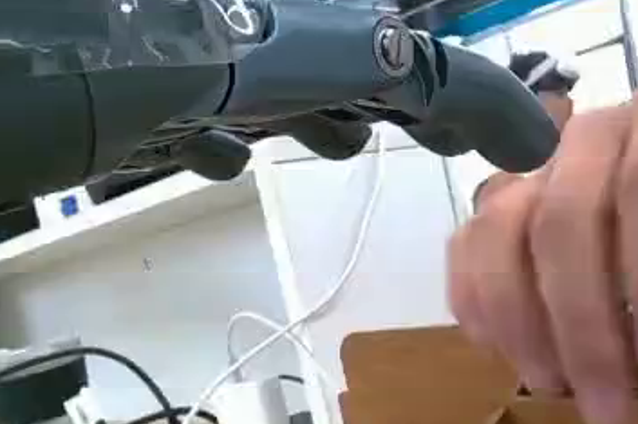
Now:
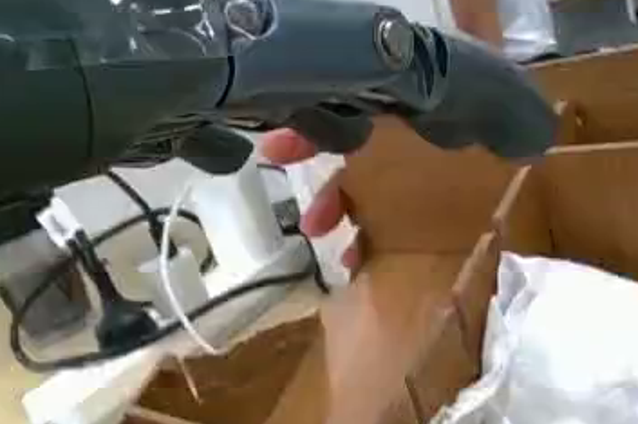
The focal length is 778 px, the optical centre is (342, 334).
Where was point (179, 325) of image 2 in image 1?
out of view
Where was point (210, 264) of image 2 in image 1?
out of view
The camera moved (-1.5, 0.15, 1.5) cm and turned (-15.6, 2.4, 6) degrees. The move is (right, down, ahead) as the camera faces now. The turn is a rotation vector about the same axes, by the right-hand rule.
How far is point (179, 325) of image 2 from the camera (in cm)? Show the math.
In image 1: out of view, so can't triangulate
Depth ≈ 45.5 cm
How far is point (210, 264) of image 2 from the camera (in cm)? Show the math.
In image 1: out of view, so can't triangulate
Depth ≈ 55.4 cm
